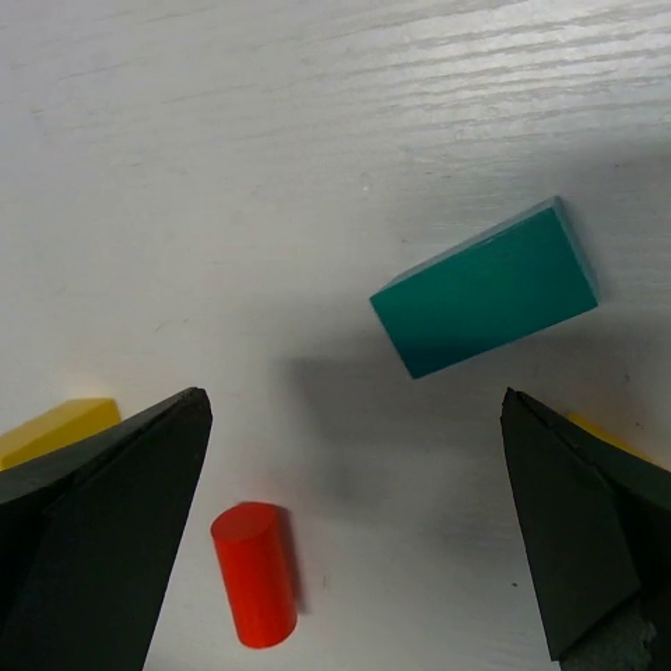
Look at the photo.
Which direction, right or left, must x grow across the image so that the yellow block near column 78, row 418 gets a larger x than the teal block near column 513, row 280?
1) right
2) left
2
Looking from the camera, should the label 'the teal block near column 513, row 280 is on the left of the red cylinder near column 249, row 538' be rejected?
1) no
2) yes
2
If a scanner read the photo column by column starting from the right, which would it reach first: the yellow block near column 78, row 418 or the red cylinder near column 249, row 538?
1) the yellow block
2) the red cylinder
2
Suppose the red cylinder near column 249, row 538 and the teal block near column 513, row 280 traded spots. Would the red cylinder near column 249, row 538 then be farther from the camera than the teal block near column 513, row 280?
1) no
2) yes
1
